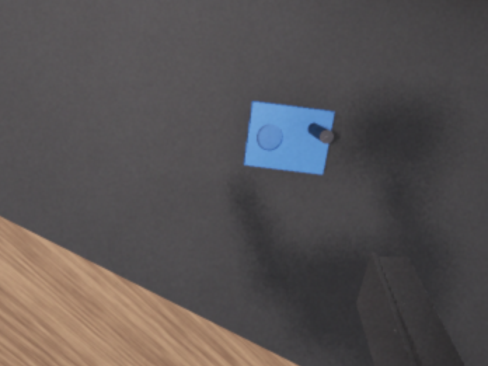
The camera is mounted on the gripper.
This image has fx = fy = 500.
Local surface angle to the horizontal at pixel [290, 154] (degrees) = 0°
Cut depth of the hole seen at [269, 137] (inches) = 0.3 in
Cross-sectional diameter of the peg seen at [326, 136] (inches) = 0.4 in
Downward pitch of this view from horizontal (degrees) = 77°
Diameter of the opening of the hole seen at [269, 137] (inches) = 0.8 in
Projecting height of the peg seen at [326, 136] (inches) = 1.9 in
